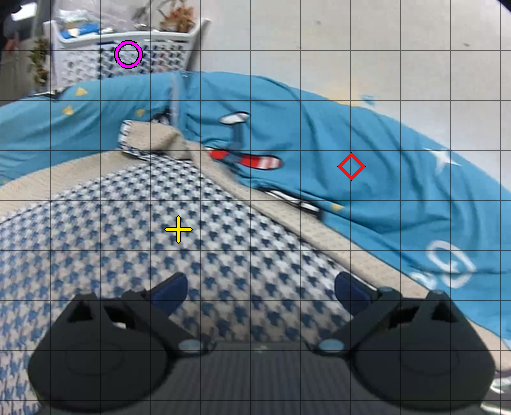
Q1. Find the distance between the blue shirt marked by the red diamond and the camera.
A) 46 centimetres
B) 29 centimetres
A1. B

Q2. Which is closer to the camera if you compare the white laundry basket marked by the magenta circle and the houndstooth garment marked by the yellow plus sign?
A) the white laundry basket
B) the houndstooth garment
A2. B

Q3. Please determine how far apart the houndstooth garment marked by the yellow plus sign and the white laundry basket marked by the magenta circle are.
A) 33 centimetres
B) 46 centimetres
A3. B

